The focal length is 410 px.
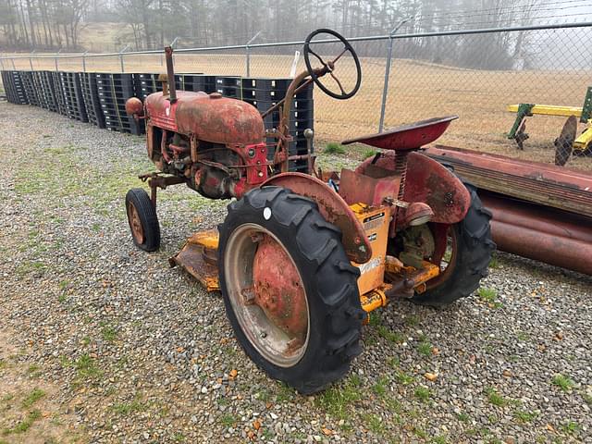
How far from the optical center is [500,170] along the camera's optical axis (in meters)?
4.29

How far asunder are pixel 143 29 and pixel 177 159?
4949cm

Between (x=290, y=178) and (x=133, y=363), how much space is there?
1520mm

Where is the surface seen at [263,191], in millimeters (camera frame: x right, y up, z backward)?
(-178, 163, -2244)

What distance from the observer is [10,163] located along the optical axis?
24.5ft

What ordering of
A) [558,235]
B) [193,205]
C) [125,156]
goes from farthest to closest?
[125,156]
[193,205]
[558,235]

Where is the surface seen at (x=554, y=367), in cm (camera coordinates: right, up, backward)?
(160, -90, -257)

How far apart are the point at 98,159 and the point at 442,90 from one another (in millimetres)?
18024

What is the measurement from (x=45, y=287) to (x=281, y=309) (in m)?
2.28

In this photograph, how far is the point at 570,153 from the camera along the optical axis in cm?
730

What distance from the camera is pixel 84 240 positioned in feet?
14.2

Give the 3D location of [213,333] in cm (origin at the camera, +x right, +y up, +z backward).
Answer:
(-57, -76, -284)

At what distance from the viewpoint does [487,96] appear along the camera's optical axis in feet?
61.4

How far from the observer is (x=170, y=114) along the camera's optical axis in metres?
3.64

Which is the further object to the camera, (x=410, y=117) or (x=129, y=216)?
(x=410, y=117)

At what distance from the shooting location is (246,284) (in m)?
2.67

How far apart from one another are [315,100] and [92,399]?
1609 centimetres

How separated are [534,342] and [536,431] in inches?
31.5

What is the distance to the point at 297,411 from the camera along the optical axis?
2.22 m

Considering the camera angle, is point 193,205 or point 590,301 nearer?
point 590,301

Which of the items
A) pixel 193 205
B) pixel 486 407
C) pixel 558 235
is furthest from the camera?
pixel 193 205

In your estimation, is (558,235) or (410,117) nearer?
(558,235)

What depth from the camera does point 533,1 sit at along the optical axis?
49.4 ft
